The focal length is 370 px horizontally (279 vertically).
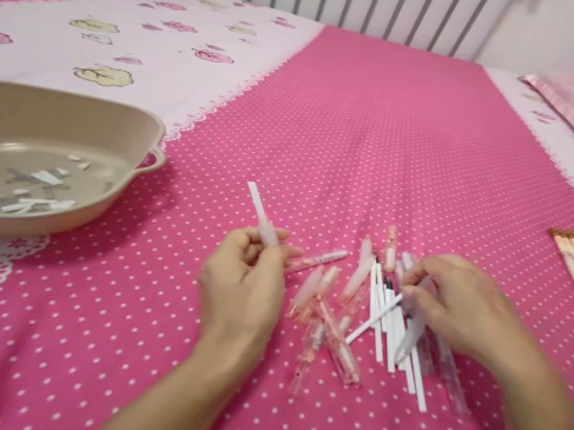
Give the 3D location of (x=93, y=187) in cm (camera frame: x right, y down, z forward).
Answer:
(-18.8, -4.0, 41.6)

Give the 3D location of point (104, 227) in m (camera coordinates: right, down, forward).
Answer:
(-0.159, 0.012, 0.379)

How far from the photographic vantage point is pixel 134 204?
40.3 cm

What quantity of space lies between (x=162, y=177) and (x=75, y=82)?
29.4 cm

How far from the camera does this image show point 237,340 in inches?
9.29

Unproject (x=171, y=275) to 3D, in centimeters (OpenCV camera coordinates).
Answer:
(-9.1, 6.4, 34.3)

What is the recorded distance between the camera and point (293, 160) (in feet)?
1.71

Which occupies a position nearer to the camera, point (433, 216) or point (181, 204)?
point (181, 204)

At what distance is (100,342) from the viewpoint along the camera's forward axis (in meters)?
0.30

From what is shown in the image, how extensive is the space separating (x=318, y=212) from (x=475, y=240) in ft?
0.66

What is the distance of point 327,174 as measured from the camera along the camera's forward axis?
509mm

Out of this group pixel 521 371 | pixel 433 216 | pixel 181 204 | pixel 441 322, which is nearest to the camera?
pixel 521 371

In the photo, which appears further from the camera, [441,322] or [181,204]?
[181,204]

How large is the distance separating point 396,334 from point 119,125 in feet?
1.36

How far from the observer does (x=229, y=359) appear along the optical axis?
0.23 m

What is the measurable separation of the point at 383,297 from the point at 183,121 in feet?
1.36

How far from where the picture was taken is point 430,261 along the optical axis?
31.6 centimetres

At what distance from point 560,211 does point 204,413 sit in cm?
58.6

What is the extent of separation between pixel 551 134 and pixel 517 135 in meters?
0.15

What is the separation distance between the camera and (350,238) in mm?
413

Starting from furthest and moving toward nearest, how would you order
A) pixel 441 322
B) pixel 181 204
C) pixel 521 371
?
pixel 181 204 > pixel 441 322 > pixel 521 371

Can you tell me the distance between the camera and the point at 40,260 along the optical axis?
0.34 metres
